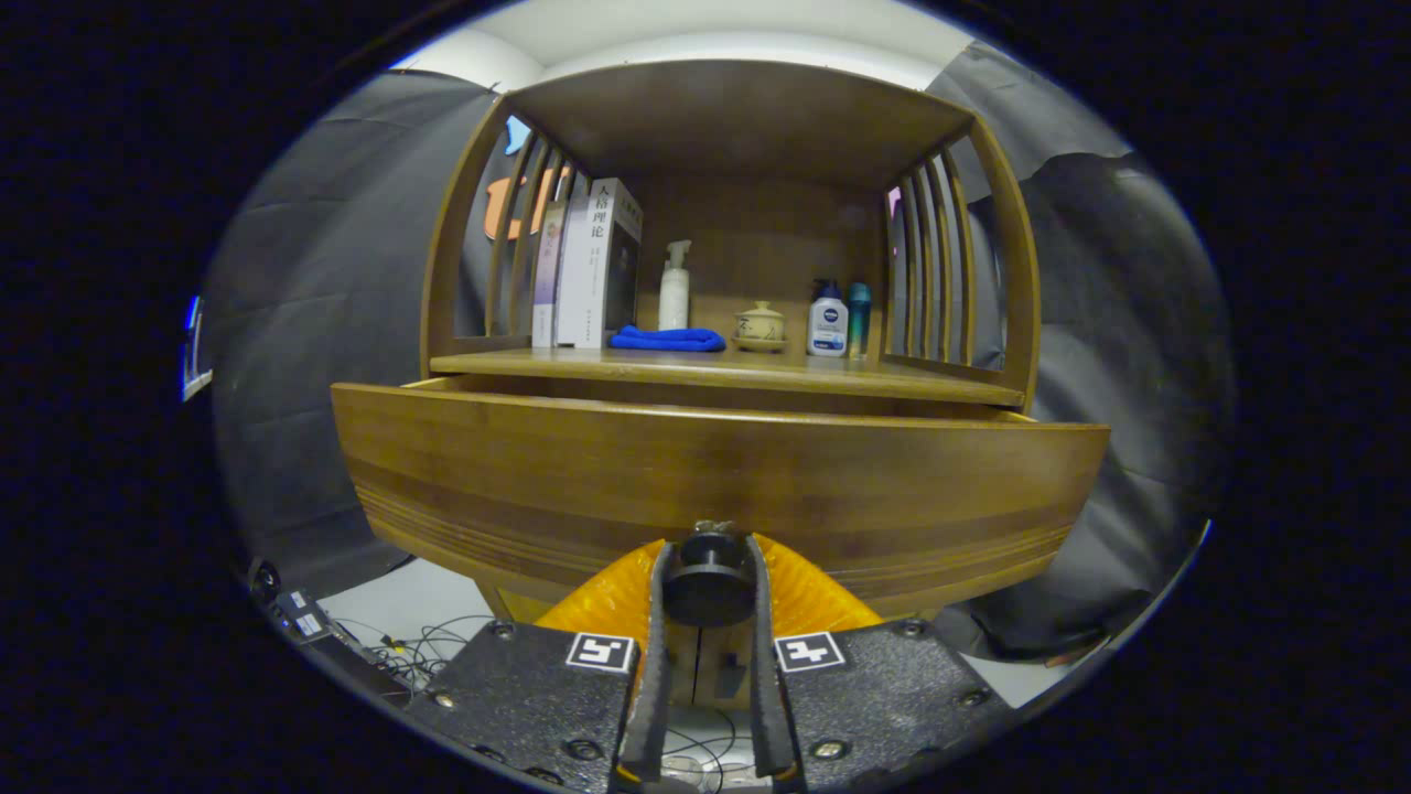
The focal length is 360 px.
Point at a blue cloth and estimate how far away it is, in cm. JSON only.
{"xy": [702, 340], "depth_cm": 42.4}
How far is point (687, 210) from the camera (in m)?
0.51
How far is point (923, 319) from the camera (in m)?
0.40
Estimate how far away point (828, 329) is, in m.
0.51
